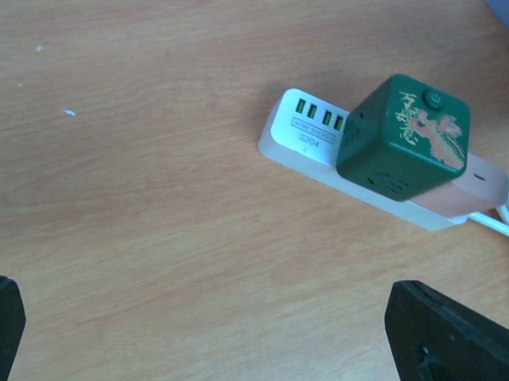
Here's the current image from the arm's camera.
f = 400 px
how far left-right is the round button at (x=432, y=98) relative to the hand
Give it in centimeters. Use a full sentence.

For the fingers to line up with the round button at (x=432, y=98), the hand should shift 13.6 cm to the right.

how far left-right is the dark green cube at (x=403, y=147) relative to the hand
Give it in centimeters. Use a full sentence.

For the fingers to line up with the dark green cube at (x=403, y=147), the hand should shift 11.1 cm to the right.

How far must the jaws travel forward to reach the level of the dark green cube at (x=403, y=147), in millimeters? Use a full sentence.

In the pointing direction, the distance still to close between the jaws and the dark green cube at (x=403, y=147) is 133 mm.

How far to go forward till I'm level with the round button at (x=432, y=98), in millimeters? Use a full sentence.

Along the gripper's pointing direction, the round button at (x=432, y=98) lies ahead of the fingertips by 161 mm.

